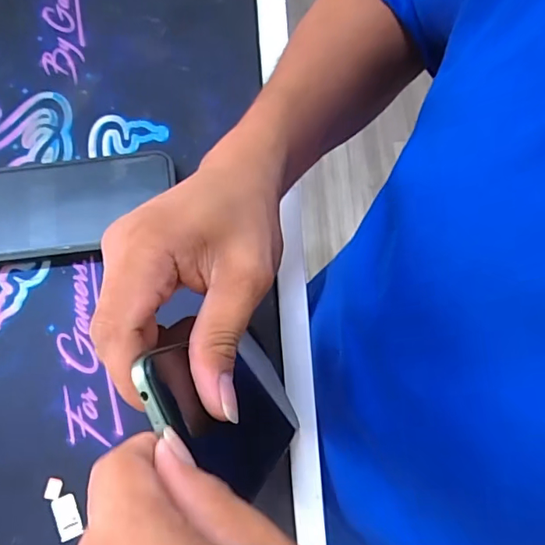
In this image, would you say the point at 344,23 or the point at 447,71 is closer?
the point at 447,71

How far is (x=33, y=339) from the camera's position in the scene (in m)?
0.34

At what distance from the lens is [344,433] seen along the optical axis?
307mm

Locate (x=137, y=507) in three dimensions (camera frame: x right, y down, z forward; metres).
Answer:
(-0.035, 0.060, 0.122)

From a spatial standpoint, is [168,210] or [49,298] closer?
[168,210]

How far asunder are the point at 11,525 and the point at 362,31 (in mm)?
385

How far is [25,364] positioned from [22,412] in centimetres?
3.3

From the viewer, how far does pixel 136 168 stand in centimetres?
38.8

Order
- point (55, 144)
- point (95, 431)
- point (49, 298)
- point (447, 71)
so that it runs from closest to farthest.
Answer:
point (447, 71) < point (95, 431) < point (49, 298) < point (55, 144)

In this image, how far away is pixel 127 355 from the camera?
190mm

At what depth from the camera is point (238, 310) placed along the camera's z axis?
0.727ft

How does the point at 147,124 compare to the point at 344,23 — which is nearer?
the point at 344,23

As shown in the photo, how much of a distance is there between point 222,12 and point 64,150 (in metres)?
0.19

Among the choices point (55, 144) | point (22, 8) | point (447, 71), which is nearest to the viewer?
point (447, 71)

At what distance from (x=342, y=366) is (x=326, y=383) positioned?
2.8cm

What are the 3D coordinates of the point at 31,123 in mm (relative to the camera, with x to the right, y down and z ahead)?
(-203, -124, 408)

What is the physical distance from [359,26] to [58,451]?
0.34 meters

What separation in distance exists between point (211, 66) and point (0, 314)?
27.4cm

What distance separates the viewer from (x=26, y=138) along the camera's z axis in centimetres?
40.4

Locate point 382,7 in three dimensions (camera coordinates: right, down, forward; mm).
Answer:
(67, -169, 348)

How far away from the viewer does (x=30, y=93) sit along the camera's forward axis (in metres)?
0.42

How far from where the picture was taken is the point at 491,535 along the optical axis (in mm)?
222

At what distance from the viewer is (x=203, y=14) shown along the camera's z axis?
1.523ft
